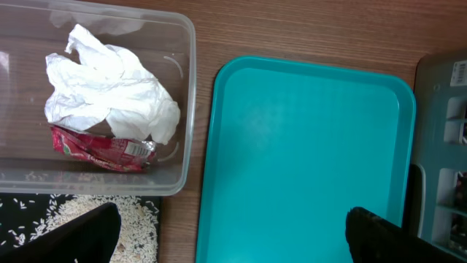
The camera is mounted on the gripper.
**Considering the location of the crumpled napkin at pixel column 109, row 88, what displacement along the camera's left/right, up/down and forward/back would the red wrapper at pixel column 102, row 150 need to reach it? In metres, please. No need to be exact.**
0.01 m to the right; 0.08 m up; 0.01 m back

**Is a gripper opening of 0.018 m too small to fit around the red wrapper at pixel column 102, row 150? Return a boolean.**
true

